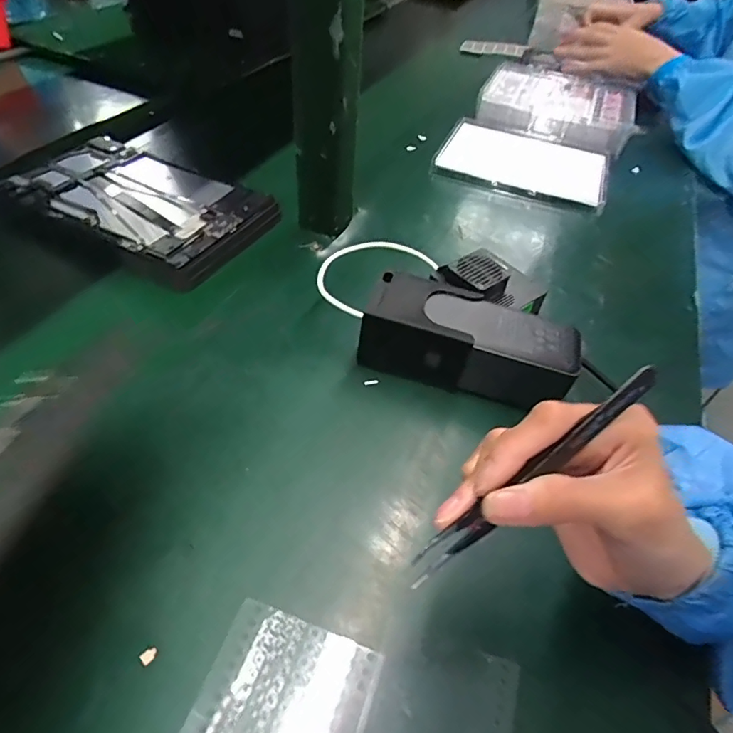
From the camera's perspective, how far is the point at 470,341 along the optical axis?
34.8 cm

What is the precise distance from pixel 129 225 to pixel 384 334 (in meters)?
0.283

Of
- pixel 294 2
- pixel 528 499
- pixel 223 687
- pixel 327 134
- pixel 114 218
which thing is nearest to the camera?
pixel 528 499

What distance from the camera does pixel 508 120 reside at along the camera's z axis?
2.310ft

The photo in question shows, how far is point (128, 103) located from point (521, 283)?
686 mm

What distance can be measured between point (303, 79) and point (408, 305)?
0.698ft

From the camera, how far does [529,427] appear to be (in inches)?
7.37

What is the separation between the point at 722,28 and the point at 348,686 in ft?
3.855

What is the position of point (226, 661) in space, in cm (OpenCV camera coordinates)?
(-7.1, 15.0, 25.3)

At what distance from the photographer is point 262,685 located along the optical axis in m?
0.247

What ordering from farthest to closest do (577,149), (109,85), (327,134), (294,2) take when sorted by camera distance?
(109,85), (577,149), (327,134), (294,2)

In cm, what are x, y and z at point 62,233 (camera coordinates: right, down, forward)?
(-29.5, -13.0, 48.4)

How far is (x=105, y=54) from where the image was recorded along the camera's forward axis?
76.0cm

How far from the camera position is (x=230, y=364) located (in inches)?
14.98

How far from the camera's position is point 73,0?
1.055m

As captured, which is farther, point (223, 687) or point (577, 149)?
point (577, 149)

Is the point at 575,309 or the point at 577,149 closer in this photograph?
the point at 575,309

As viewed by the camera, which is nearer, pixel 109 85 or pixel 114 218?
pixel 114 218

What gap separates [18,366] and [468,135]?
2.409 feet

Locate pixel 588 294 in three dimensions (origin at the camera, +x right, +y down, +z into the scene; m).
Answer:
(0.213, -0.069, 0.478)

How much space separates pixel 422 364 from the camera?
0.374 meters

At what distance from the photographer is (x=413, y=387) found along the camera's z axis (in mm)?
387
